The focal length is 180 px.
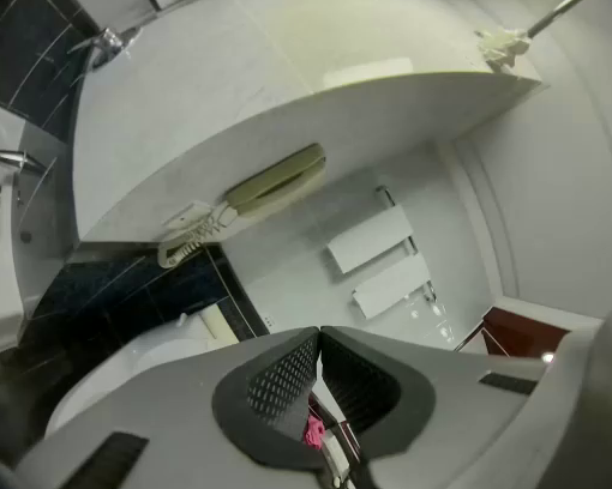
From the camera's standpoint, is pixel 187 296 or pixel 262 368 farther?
pixel 187 296

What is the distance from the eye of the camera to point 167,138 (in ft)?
0.59

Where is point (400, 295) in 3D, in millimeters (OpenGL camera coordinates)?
(392, -218, -692)

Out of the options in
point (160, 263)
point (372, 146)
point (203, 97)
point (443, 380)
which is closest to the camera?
point (443, 380)

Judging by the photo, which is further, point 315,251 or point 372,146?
point 315,251

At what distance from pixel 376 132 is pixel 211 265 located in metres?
0.78

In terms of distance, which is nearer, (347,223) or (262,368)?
(262,368)

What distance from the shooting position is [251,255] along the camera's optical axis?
754 millimetres

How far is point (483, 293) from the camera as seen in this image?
809 millimetres

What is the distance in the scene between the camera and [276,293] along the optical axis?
0.76m

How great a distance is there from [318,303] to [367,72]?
2.522 ft

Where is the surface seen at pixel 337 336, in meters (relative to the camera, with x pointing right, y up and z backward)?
(0.017, -0.051, -0.094)

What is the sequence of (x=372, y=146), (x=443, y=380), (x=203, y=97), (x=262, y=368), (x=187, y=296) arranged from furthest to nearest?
(x=187, y=296)
(x=372, y=146)
(x=203, y=97)
(x=262, y=368)
(x=443, y=380)

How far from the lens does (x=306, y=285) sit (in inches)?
30.06

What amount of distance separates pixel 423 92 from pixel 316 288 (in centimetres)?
73.7

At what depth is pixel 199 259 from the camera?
74.6cm

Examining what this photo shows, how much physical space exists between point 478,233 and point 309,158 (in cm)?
106.9

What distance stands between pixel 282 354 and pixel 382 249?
681 millimetres

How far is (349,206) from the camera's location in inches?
30.06

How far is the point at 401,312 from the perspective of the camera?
0.78 meters

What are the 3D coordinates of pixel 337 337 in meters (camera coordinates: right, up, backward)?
(0.017, -0.052, -0.093)

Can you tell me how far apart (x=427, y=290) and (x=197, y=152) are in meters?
1.01

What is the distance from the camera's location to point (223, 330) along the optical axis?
2.312 ft
